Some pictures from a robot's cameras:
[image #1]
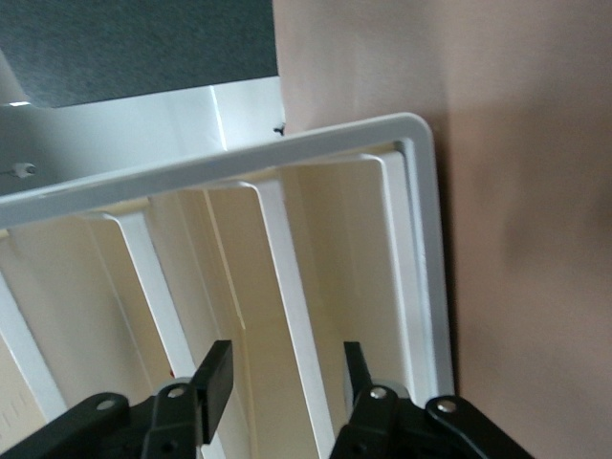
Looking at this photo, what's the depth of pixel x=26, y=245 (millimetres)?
185

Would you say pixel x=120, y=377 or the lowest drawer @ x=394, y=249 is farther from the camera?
pixel x=120, y=377

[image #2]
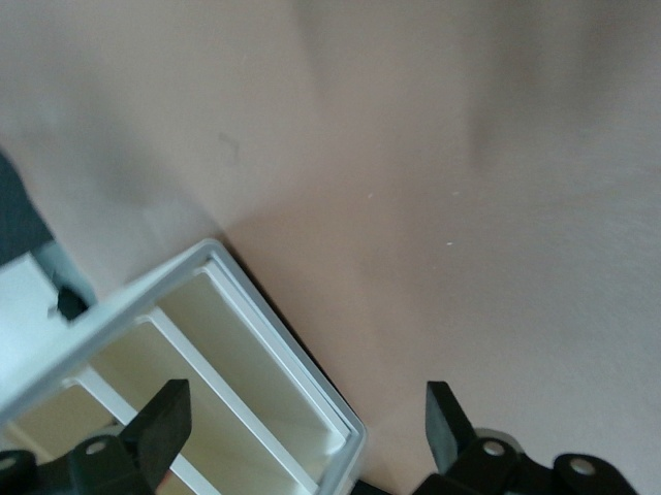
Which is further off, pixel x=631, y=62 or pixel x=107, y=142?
pixel x=107, y=142

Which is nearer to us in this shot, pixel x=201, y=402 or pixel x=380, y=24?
pixel x=380, y=24

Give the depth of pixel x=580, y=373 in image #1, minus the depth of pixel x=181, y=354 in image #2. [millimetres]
-203

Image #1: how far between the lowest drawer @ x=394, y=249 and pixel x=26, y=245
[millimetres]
192

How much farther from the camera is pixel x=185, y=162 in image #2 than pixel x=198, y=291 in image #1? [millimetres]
90

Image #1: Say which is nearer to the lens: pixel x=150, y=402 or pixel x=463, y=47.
pixel x=150, y=402

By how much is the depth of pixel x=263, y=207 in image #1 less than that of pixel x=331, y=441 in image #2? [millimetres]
271

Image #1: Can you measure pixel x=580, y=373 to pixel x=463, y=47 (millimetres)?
143

